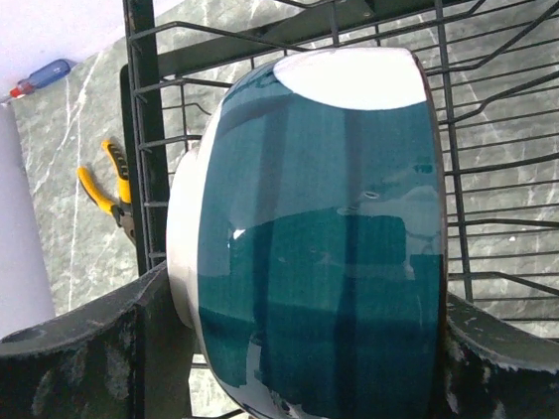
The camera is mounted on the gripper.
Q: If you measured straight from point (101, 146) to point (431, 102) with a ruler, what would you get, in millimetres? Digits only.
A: 537
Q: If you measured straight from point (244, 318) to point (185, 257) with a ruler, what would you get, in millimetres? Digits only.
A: 22
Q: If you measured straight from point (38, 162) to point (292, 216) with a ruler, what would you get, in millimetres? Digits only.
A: 630
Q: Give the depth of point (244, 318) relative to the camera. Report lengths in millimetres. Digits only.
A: 88
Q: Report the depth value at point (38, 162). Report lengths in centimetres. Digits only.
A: 61.5
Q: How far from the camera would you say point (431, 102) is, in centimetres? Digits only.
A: 8.8
